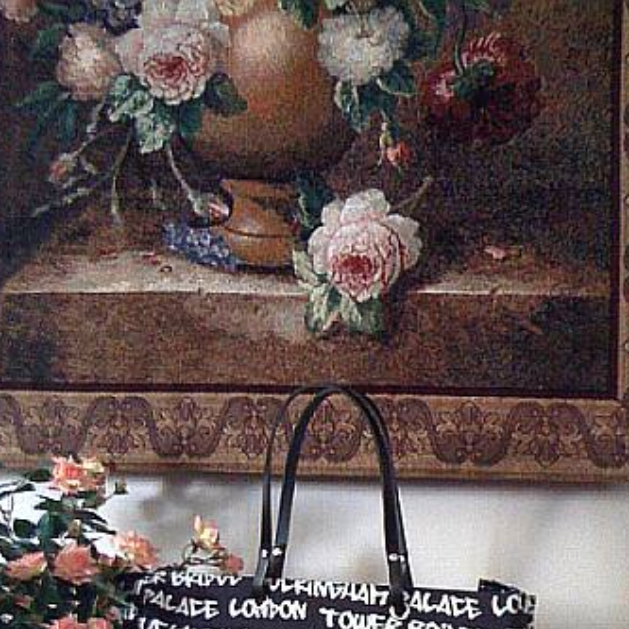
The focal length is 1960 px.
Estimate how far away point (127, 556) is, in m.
1.735
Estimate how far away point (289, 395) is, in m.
1.836
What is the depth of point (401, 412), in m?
1.870
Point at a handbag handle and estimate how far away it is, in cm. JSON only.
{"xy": [288, 493], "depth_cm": 171.4}
